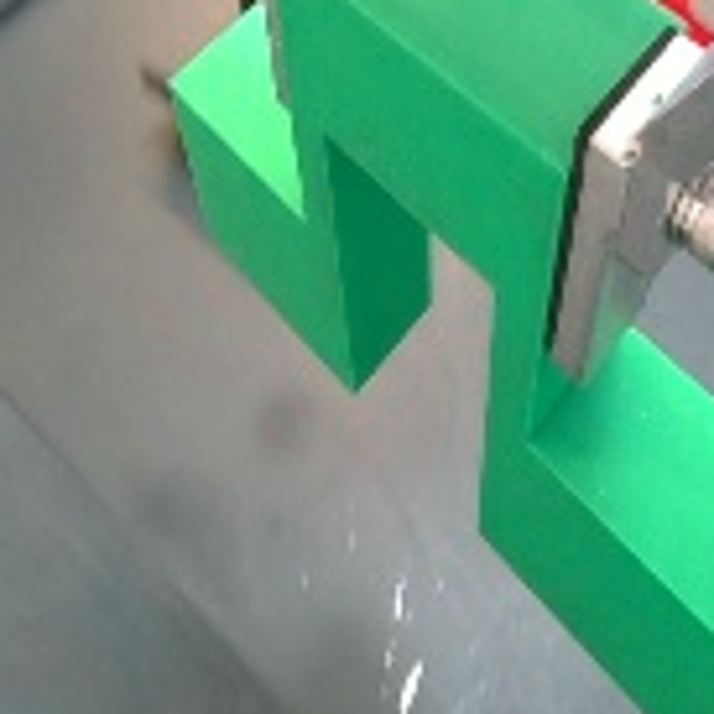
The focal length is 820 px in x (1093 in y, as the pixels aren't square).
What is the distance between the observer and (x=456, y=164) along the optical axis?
5.05 inches

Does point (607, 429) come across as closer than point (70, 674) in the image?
Yes

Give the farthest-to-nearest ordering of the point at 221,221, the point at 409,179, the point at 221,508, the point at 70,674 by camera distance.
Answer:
1. the point at 221,508
2. the point at 70,674
3. the point at 221,221
4. the point at 409,179

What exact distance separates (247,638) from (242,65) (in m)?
0.219

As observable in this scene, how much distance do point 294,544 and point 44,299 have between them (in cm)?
18.4

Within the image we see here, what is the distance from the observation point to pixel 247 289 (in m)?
0.449

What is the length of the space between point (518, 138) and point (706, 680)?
0.286 ft

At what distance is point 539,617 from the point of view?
1.177 ft

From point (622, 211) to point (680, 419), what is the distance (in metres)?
0.062

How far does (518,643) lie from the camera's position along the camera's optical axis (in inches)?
13.97

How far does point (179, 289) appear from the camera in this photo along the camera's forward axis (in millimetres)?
452

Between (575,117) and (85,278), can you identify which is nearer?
(575,117)

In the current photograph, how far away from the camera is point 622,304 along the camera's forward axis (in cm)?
12.8

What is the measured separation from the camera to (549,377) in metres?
0.149

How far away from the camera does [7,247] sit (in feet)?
1.555

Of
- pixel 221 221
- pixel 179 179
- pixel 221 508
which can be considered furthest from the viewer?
pixel 179 179

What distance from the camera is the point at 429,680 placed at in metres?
0.351

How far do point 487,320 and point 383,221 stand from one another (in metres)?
0.251

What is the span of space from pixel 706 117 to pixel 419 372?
32.1 centimetres

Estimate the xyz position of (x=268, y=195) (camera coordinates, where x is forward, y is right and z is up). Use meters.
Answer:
(0.192, -0.020, 0.028)

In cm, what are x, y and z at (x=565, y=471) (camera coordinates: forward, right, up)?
(15.3, 4.0, -1.6)

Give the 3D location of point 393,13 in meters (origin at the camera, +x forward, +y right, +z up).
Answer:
(0.128, 0.006, 0.041)

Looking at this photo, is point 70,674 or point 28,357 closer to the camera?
point 70,674
